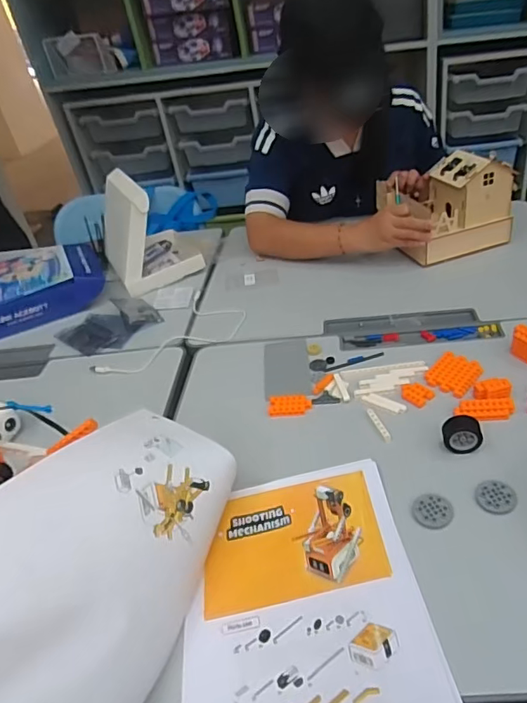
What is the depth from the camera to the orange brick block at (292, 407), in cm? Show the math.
Edge pixels: (268, 407), (312, 404)
True span across the view ≈ 5.8 cm
Apparent span = √((312 − 268)² + (407 − 404)²) = 44 px
Focal length ≈ 500 px
Depth = focal length × true span ÷ apparent span = 500 × 5.8 ÷ 44 = 65.9 cm
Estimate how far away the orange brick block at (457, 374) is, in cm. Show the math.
Edge pixels: (431, 365), (475, 382)
True span across the view ≈ 6.4 cm
Apparent span = √((475 − 431)² + (382 − 365)²) = 47 px
Depth = focal length × true span ÷ apparent span = 500 × 6.4 ÷ 47 = 68.1 cm
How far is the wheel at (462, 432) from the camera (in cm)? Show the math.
Edge pixels: (441, 434), (482, 434)
True span across the view ≈ 4.7 cm
Apparent span = 482 − 441 = 41 px
Depth = focal length × true span ÷ apparent span = 500 × 4.7 ÷ 41 = 57.3 cm
